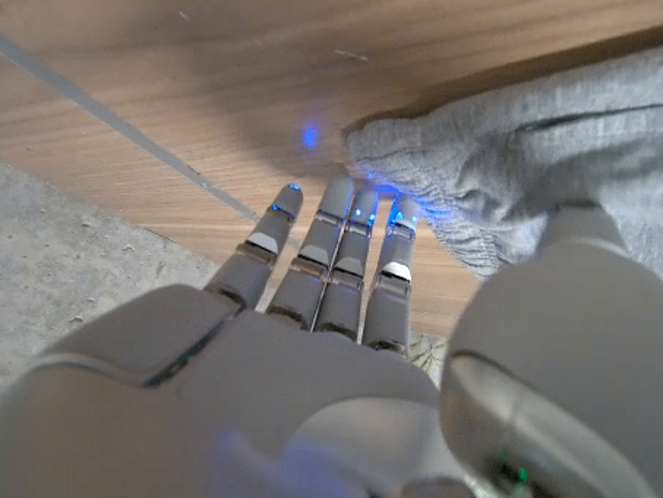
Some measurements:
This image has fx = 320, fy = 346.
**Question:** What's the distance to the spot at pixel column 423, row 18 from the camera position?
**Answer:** About 9 centimetres.

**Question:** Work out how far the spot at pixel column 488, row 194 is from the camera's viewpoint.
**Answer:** I'd estimate 11 centimetres.

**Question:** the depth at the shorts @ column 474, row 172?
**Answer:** 11 centimetres.

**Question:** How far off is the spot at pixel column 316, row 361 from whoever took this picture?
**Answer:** Maybe 7 centimetres.

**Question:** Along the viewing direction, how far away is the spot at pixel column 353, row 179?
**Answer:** Roughly 17 centimetres from the viewpoint.

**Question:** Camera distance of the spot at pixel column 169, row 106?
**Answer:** Approximately 17 centimetres.

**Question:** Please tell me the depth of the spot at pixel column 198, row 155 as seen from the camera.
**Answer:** The spot at pixel column 198, row 155 sits about 21 centimetres away.

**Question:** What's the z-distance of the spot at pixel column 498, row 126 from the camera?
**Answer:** 9 centimetres from the camera.

